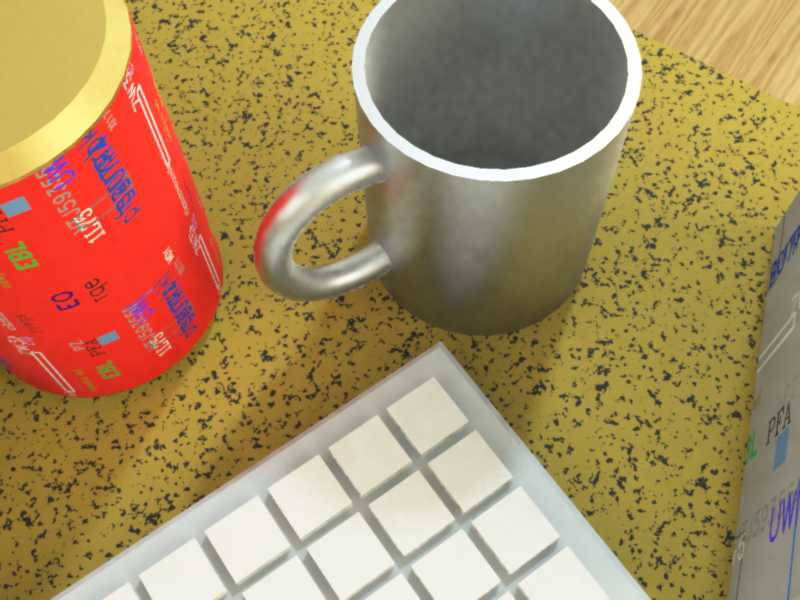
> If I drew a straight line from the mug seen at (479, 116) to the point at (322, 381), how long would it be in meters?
0.097 m.
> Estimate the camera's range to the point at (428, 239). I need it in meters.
0.239 m.
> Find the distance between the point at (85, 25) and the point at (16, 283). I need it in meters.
0.060 m.
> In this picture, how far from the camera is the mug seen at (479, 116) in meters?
0.293 m.
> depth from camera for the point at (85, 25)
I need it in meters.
0.194 m.
